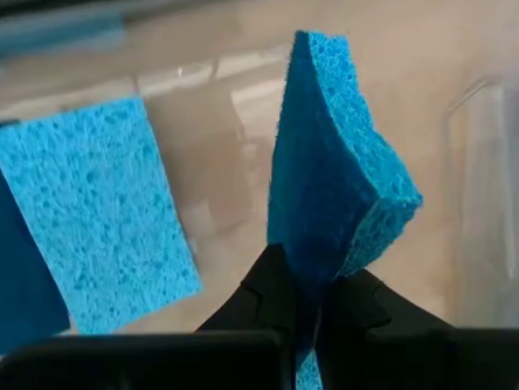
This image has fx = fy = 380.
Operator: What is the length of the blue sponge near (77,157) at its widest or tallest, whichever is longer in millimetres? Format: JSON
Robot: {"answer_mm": 97}
